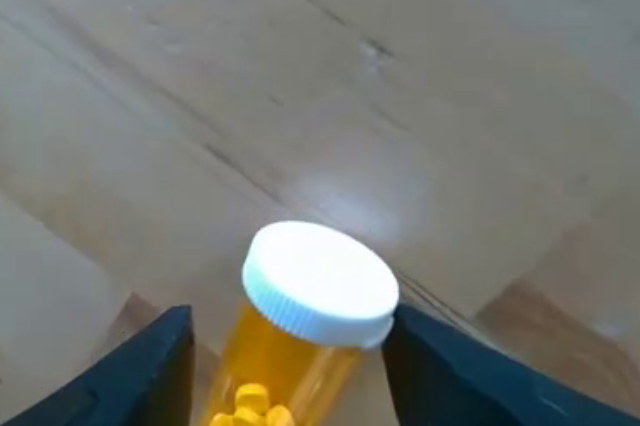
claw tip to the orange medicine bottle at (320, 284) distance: 0.8in
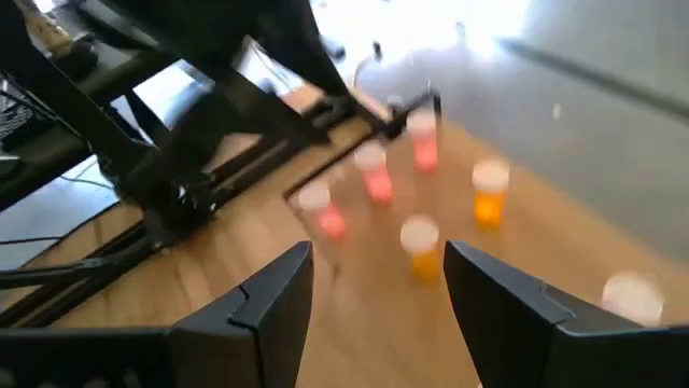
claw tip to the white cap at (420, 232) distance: 5.9in
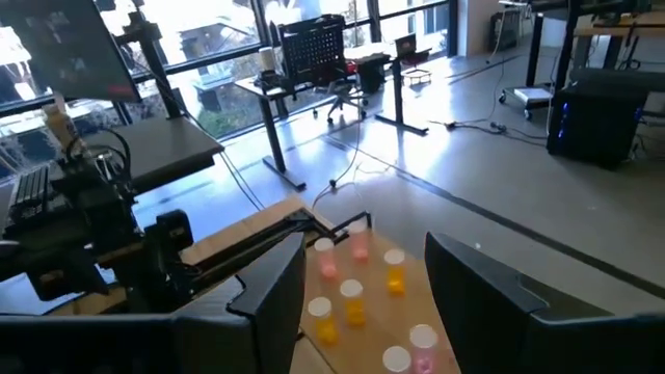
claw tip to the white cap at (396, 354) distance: 10.3in
